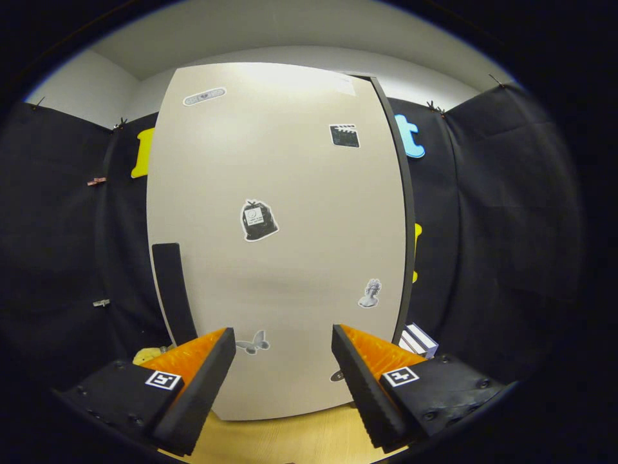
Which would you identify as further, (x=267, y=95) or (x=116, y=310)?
(x=116, y=310)

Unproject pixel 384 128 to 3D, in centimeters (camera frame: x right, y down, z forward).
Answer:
(11.8, -17.7, 26.8)

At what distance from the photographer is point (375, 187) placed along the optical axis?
26.7 centimetres

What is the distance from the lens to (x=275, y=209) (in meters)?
0.254

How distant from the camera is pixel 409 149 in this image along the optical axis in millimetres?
778

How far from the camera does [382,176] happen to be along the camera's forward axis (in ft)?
0.879

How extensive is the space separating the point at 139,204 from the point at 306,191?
0.811 m

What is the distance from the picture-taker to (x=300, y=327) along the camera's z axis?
263mm

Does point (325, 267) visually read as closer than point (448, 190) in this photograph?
Yes

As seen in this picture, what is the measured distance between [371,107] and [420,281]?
80.2cm

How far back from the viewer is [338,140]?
0.852 feet

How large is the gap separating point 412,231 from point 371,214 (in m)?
0.072

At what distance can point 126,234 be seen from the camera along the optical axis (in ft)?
2.138

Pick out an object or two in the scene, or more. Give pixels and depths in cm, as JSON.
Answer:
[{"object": "cabinet door", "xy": [278, 245], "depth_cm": 25.6}]

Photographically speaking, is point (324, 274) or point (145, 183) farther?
point (145, 183)

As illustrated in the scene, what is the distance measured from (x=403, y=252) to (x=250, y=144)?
0.869ft

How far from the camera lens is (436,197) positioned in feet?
2.607

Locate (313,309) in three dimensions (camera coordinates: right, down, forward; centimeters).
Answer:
(0.9, 11.7, 26.4)
